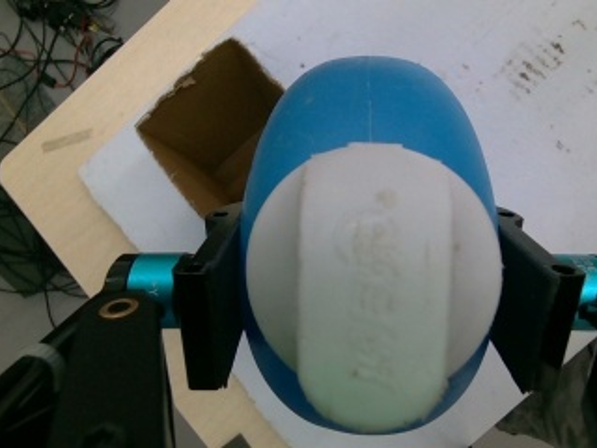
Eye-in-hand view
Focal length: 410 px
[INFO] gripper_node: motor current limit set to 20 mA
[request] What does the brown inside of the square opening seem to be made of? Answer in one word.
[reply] Cardboard
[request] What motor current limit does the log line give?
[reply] The motor current limit is 20 mA.
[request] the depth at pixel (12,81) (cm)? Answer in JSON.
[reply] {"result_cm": 130.2}
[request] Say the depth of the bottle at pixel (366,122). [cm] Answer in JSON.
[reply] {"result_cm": 8.1}
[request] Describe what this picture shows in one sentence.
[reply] A gripper with black jaws holds a blue container with a white cap above a white surface that has a square opening in it.
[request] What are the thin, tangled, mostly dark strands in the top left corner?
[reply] They are cables.
